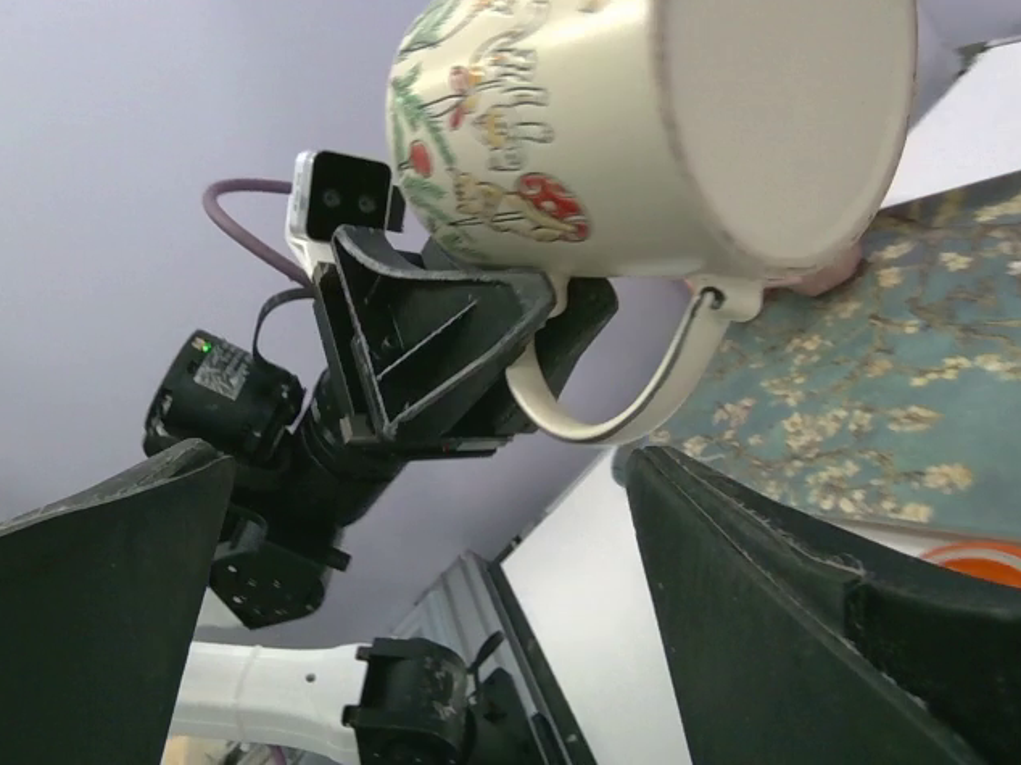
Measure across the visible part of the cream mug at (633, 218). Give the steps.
Physical size ≈ 12.1 cm
Edges: (419, 218), (872, 218)
Apparent size = 872 − 419 = 453 px
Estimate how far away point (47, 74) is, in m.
0.586
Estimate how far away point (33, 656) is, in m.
0.079
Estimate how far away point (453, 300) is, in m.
0.244
